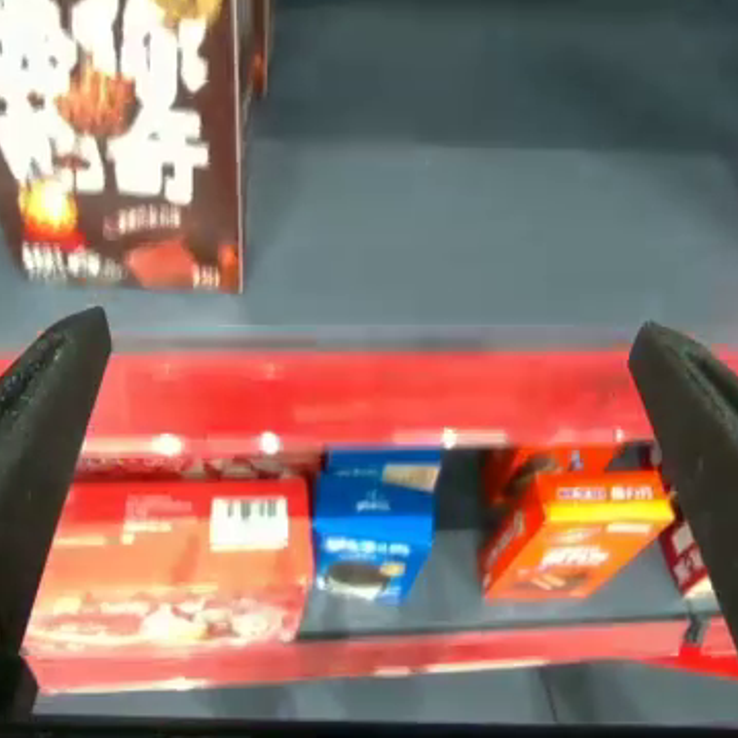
the blue box seen at (373,519) grip opening	9.0 centimetres
estimated depth of the brown box seen at (103,83)	19.8 centimetres
